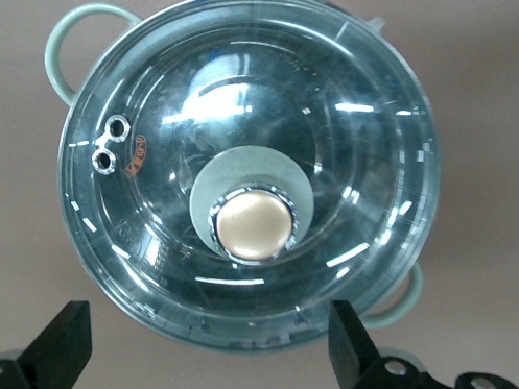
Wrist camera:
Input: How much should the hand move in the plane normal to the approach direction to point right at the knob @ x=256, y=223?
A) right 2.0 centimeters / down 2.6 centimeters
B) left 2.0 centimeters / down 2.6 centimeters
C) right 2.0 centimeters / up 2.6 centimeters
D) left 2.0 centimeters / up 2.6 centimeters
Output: C
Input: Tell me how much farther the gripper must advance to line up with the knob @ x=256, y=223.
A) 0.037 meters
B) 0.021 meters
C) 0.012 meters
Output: A
